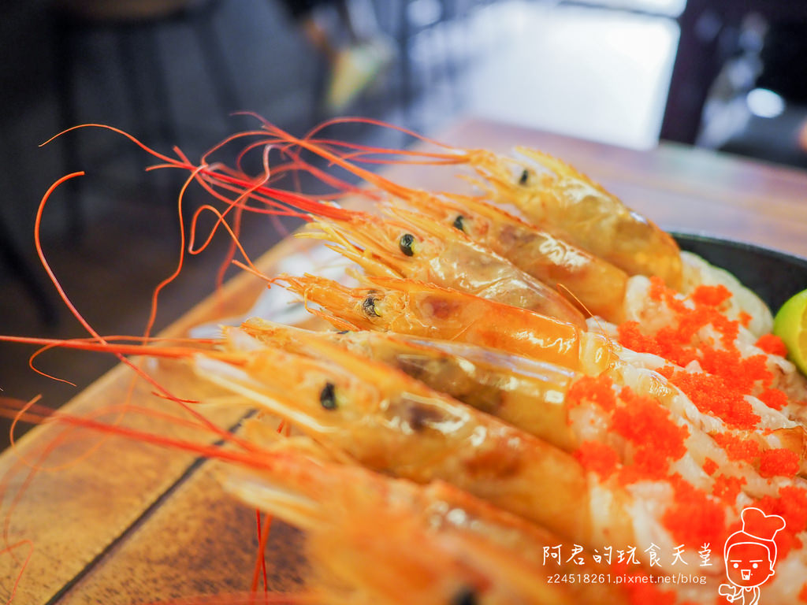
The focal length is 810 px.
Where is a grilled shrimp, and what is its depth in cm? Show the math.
Position in the image: (450, 443)
Opposite edges: (200, 359), (716, 536)
Apparent span = √((716 - 200)² + (536 - 359)²) = 546 px
Actual span ≈ 10.4 cm
Distance from the camera = focal length × actual span / apparent span = 810 × 10.4 / 546 = 15.4 cm
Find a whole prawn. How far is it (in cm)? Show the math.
Position in the image: (437, 260)
Opposite edges: (314, 224), (582, 317)
Apparent span = √((582 - 314)² + (317 - 224)²) = 284 px
Actual span ≈ 7.1 cm
Distance from the camera = focal length × actual span / apparent span = 810 × 7.1 / 284 = 20.2 cm
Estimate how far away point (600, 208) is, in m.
0.230
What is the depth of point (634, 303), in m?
0.213
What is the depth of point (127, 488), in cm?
20.4
